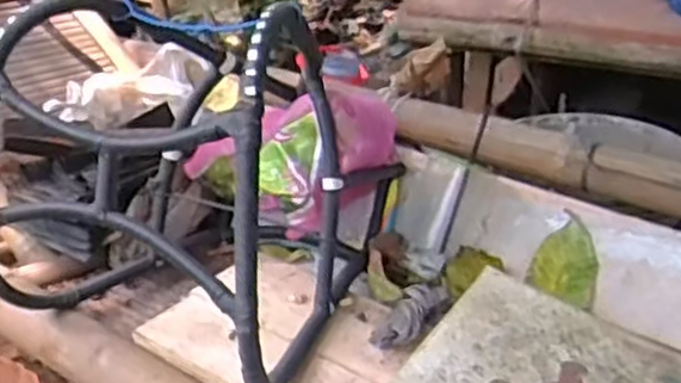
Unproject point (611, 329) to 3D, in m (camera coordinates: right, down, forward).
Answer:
(0.298, 0.154, 0.920)

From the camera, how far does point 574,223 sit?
1018mm

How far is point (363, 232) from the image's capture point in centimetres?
107.1

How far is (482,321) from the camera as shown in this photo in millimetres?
901

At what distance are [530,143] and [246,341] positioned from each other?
50.8 centimetres

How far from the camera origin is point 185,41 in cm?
93.2

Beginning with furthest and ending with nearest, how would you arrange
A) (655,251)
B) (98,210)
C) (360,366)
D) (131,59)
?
(131,59) → (655,251) → (360,366) → (98,210)

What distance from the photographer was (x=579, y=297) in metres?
0.984

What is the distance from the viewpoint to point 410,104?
1.167 m

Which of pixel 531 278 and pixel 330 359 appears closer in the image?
pixel 330 359

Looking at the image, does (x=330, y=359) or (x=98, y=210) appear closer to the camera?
(x=98, y=210)

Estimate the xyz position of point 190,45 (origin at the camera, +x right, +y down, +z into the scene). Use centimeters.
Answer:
(-17.3, -16.5, 94.5)

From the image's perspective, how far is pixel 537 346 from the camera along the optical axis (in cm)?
88.1

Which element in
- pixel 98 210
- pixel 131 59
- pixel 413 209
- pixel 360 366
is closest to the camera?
pixel 98 210

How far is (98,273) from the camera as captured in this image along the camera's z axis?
1065 millimetres

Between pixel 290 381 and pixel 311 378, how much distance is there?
0.024m

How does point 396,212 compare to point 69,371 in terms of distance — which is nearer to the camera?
point 69,371

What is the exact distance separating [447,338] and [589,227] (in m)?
0.259

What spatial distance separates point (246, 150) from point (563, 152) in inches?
19.59

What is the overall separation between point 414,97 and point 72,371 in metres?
0.614

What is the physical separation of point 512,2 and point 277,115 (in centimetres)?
73.8

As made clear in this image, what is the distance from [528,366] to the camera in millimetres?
858

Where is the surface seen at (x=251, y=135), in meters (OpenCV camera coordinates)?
(-0.073, -0.044, 0.663)
